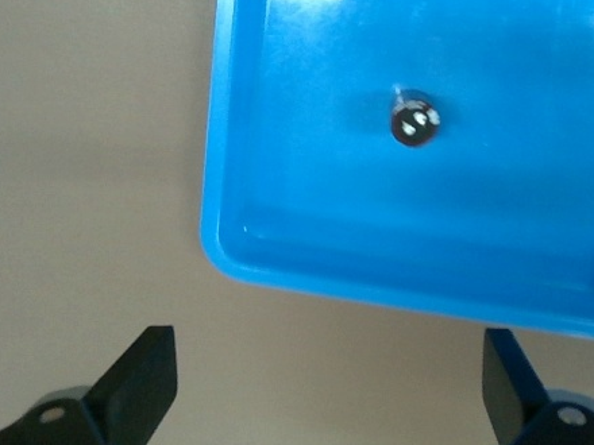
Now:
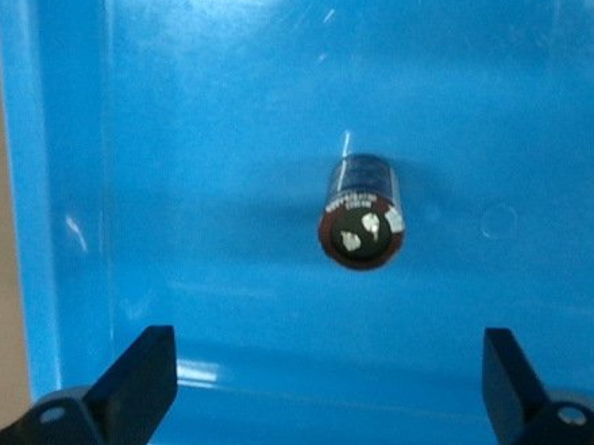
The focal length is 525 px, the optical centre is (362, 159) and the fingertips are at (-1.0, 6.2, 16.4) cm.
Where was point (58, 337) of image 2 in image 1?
[222, 188]
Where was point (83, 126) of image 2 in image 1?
[248, 64]
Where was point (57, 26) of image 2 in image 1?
[245, 4]
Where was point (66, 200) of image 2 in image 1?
[236, 108]
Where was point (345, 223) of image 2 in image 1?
[406, 117]
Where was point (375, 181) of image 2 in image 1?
[422, 98]
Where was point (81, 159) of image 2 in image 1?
[245, 85]
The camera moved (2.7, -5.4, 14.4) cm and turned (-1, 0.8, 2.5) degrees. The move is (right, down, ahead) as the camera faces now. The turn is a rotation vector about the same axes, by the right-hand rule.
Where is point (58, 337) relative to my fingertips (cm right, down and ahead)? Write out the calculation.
Match in image 1: (222, 188)
Lens distortion: small
With the camera's turn undone = (222, 188) rotated by (1, -0.8, -2.5) degrees = (215, 185)
Shift in x = 215 - 58 = 157 px
Pixels from centre = 215 - 362 = -147 px
Depth = (focal length · move right - pixels from centre · move ahead) / shift = (525 · 2.7 - (-147) · 14.4) / 157 = (1417.5 - (-2116.8)) / 157 = 3534.3 / 157 = 22.5 cm
Right of the camera ≈ -13.2 cm
Down from the camera ≈ 7.7 cm
From the fingertips = (right, down, depth) - fingertips = (-13.2, 7.7, 22.5) - (-1.0, 6.2, 16.4) = (-12.2, 1.5, 6.1) cm
If I closed now, would that point be between the fingertips? no
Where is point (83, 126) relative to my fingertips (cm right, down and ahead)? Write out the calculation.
Match in image 1: (248, 64)
Lens distortion: small
With the camera's turn undone = (248, 64) rotated by (1, -0.8, -2.5) degrees = (236, 59)
Shift in x = 236 - 83 = 153 px
Pixels from centre = 236 - 362 = -126 px
Depth = (focal length · move right - pixels from centre · move ahead) / shift = (525 · 2.7 - (-126) · 14.4) / 153 = (1417.5 - (-1814.4)) / 153 = 3231.9 / 153 = 21.1 cm
Right of the camera = (x - centre x) · depth / focal length = (83 - 362) · 21.1 / 525 = -11.2 cm
Down from the camera = (y - centre y) · depth / focal length = (126 - 159) · 21.1 / 525 = -1.3 cm
From the fingertips = (right, down, depth) - fingertips = (-11.2, -1.3, 21.1) - (-1.0, 6.2, 16.4) = (-10.2, -7.5, 4.7) cm
If I closed now, would that point be between the fingertips? no
